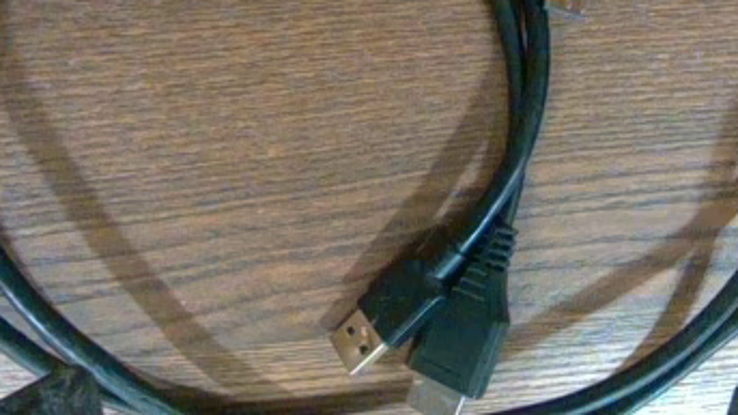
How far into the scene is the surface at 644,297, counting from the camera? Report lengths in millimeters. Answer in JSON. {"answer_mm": 190}
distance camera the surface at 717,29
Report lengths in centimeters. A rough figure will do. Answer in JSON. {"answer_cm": 18}
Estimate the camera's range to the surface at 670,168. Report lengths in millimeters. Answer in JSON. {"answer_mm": 183}
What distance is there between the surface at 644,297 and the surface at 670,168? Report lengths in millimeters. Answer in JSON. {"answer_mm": 37}
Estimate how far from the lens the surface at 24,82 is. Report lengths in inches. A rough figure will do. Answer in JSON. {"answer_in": 7}
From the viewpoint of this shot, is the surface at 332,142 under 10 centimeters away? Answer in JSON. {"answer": false}
